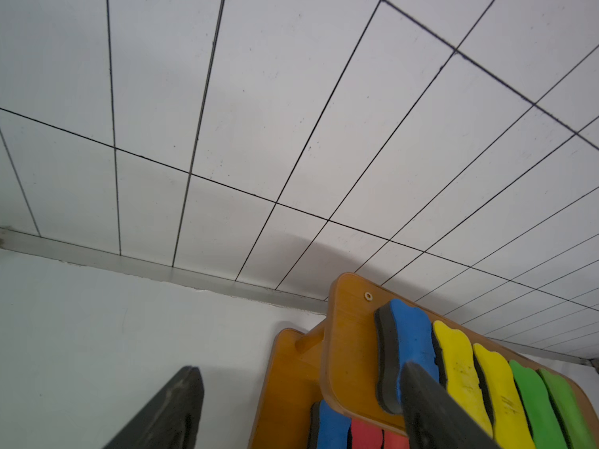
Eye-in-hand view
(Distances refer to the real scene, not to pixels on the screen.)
**How far would I have to move to get from the spot at pixel (46, 153) to the spot at pixel (12, 161) in a straight line?**
3 centimeters.

**depth of the spot at pixel (189, 306)**
30 centimeters.

**Give me the range from the camera to the spot at pixel (295, 339).**
32 centimeters.

**Distance of the spot at pixel (332, 150) relative to the spot at pixel (295, 339)?**
22 centimeters.

**Give me the range from the camera to the spot at pixel (332, 150).**
23 centimeters.

**Is it the spot at pixel (362, 75) or the spot at pixel (431, 126) that's closer to the camera?**
The spot at pixel (362, 75).

**How far is the spot at pixel (46, 153) from me, looking through this camera?**
22 centimeters.

